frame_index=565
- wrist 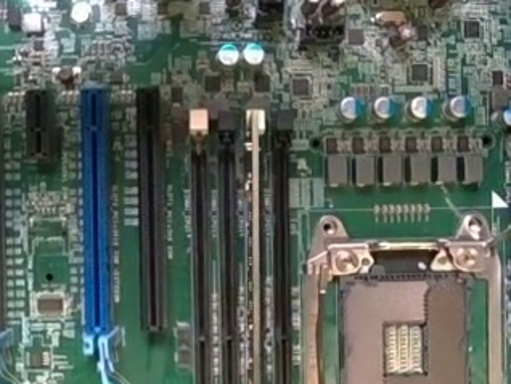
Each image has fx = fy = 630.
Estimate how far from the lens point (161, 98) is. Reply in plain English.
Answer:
The scene depth at point (161, 98) is 24 cm.
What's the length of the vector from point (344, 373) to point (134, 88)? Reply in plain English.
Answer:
Measured point to point, point (344, 373) and point (134, 88) are 14 cm apart.
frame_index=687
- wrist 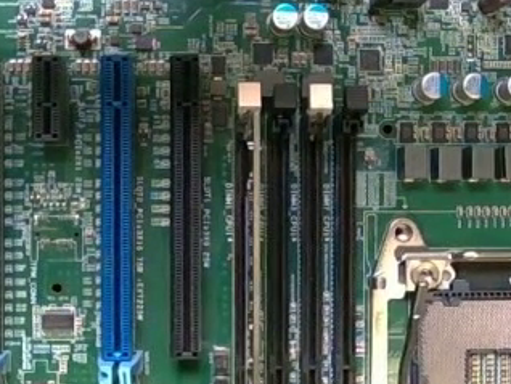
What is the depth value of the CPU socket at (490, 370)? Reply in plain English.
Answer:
The estimated depth of the CPU socket at (490, 370) from the camera is 20 cm.
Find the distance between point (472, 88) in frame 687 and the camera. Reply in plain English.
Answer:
The image puts point (472, 88) in frame 687 at a depth of 20 cm.
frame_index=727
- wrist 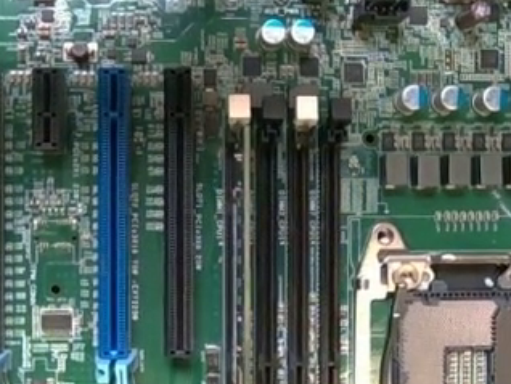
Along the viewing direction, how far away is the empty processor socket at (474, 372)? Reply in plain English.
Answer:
The depth of the empty processor socket at (474, 372) is 21 cm.
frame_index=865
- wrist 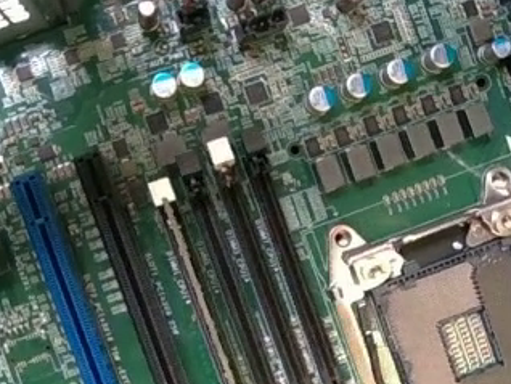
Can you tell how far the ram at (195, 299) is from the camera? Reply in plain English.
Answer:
The ram at (195, 299) appears at a camera distance of 20 cm.
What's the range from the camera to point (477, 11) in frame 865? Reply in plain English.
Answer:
Along the camera's viewing axis, point (477, 11) in frame 865 is 22 cm out.
